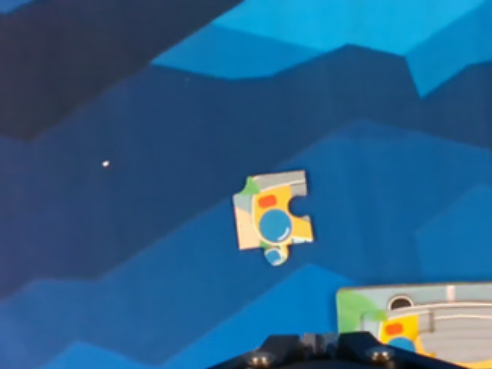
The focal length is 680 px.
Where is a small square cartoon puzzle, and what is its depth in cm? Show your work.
Position in the image: (272, 230)
Edges: (267, 175), (279, 264)
Apparent span = sqrt((279 - 267)**2 + (264 - 175)**2) = 90 px
Real span ~ 5.0 cm
Depth = focal length * real span / apparent span = 680 * 5.0 / 90 = 37.8 cm
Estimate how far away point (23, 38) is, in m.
0.364
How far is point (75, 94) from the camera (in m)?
0.368
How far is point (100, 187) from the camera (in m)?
0.376
